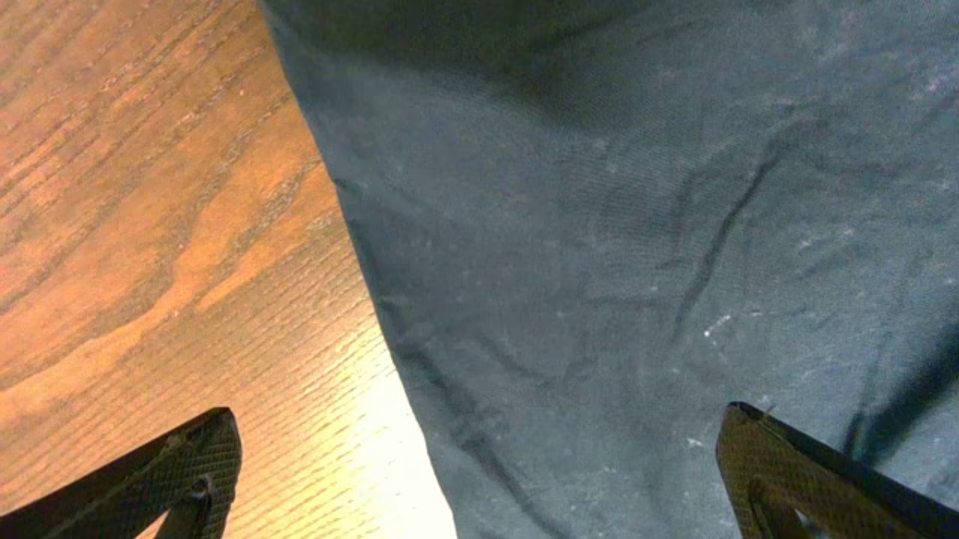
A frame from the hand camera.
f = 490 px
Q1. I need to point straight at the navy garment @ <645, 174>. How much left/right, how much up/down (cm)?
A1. right by 5.9 / up by 3.0

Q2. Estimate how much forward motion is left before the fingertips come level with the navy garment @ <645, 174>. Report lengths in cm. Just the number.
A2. 9.6

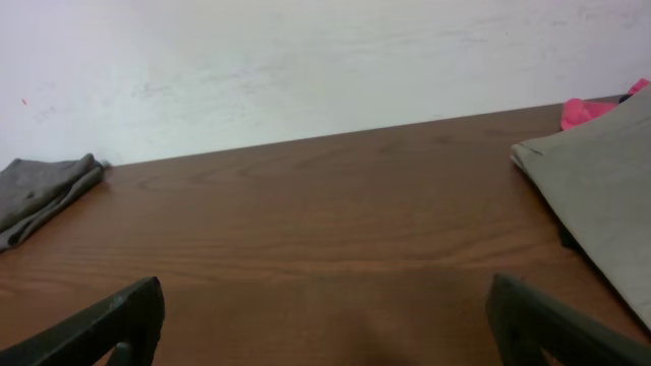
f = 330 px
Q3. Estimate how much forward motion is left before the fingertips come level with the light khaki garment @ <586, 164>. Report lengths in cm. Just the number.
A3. 24.6

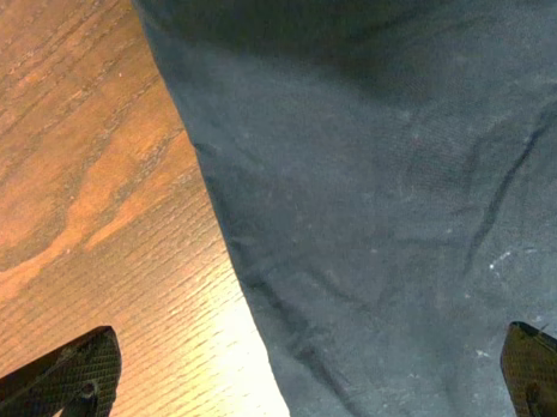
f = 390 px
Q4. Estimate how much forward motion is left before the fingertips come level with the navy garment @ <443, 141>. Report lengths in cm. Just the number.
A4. 9.6

